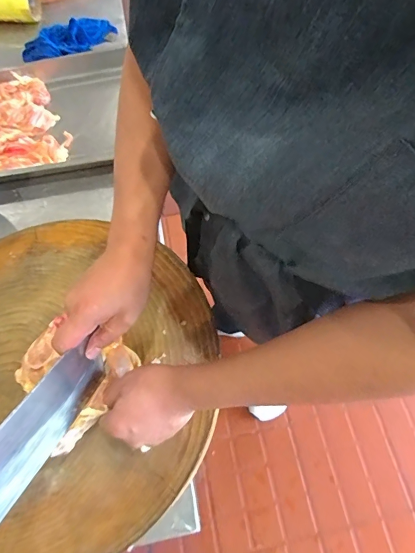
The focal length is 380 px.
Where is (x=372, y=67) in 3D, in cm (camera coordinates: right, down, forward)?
(7.9, -10.1, 17.0)

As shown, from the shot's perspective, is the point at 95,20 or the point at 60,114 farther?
the point at 95,20

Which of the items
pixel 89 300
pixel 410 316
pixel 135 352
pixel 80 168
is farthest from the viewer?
pixel 80 168

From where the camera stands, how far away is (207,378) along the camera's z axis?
41.5 centimetres

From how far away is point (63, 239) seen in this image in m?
0.621

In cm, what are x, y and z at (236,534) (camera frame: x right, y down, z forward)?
(8.8, 74.8, 122.7)

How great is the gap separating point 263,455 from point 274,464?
0.051 m

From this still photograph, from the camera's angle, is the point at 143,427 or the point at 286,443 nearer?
the point at 143,427

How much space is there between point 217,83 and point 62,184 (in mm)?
640

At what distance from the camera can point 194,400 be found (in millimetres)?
411

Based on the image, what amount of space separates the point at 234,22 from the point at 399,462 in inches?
55.66

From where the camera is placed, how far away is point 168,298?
57.7cm

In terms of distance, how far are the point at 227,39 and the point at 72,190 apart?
0.642m

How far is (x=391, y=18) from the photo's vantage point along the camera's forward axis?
0.147 metres

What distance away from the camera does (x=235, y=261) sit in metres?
0.434

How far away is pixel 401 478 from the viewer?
125.4 cm

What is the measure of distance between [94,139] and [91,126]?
4.5 cm

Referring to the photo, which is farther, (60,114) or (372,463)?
(372,463)

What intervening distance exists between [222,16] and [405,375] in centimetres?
29.6

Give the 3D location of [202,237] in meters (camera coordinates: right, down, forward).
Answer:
(-0.007, -0.059, 0.547)

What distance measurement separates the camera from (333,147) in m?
0.192

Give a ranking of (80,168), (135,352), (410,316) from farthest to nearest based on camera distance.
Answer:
1. (80,168)
2. (135,352)
3. (410,316)

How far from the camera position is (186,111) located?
26.9cm
